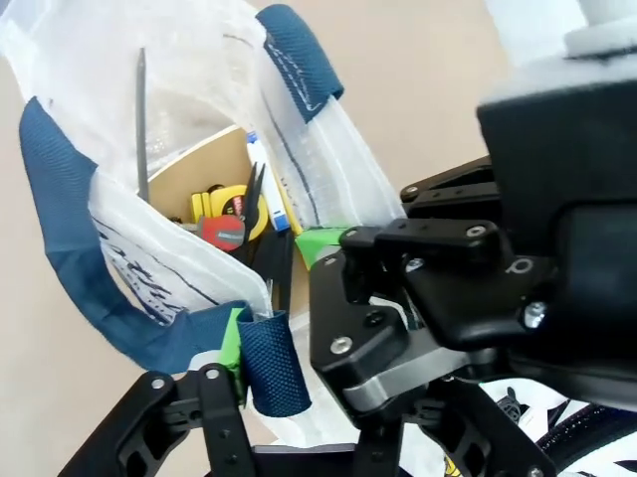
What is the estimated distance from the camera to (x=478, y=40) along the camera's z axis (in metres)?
0.53

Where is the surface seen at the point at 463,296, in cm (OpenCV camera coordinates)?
(3.3, 1.1, 7.3)

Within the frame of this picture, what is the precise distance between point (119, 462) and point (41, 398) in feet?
1.26

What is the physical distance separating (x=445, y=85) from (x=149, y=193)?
44.9cm

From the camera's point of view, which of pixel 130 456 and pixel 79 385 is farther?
pixel 79 385

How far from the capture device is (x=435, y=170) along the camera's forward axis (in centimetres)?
49.8

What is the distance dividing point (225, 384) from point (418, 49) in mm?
538

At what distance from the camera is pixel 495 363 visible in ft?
0.23

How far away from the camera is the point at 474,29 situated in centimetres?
52.4

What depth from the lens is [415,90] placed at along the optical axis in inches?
18.64

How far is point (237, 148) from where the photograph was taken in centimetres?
37.9

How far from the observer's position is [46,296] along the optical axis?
31.5 centimetres

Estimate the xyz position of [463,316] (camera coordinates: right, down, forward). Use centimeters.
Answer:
(3.2, 1.5, 7.0)

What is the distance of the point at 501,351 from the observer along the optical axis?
2.62 inches

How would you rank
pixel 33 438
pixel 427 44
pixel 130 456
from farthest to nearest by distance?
pixel 427 44 → pixel 33 438 → pixel 130 456

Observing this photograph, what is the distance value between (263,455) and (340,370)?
0.03 m

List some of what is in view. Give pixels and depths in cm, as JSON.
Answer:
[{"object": "navy strap", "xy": [271, 363], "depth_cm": 12.3}]

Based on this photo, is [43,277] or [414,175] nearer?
[43,277]
